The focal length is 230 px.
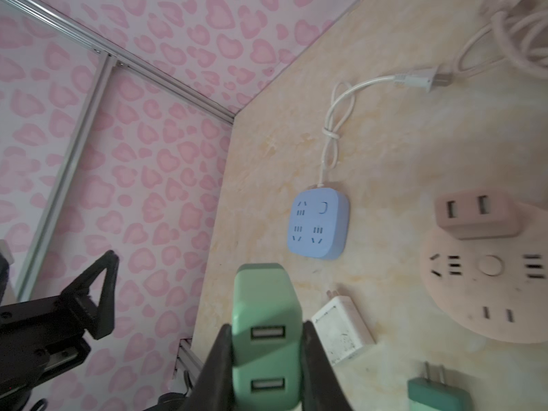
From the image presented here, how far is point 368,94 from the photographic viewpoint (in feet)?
1.20

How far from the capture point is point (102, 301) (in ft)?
0.66

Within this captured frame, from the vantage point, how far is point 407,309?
25.0 cm

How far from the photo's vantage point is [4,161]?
1.673 feet

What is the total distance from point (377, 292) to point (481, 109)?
21.1cm

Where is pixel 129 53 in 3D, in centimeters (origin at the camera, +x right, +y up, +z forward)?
(-42.6, 41.5, 65.9)

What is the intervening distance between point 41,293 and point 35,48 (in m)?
0.57

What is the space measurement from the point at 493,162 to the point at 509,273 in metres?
0.10

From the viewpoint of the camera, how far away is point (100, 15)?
57.1 cm

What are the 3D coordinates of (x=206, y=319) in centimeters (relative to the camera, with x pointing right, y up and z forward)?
(-17.9, -28.1, 59.9)

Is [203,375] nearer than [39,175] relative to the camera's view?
Yes

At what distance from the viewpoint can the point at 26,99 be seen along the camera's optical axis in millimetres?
542

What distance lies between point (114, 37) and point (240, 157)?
18.12 inches

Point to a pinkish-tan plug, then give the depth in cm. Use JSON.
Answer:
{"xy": [474, 216], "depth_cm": 16.8}

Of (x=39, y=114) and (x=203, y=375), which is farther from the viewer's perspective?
(x=39, y=114)

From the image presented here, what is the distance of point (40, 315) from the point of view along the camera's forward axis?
0.19m

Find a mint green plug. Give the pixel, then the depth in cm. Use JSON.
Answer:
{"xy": [265, 302], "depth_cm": 8.0}

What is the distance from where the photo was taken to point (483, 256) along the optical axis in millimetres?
194

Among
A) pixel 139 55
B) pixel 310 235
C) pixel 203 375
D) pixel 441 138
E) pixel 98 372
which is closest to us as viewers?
pixel 203 375
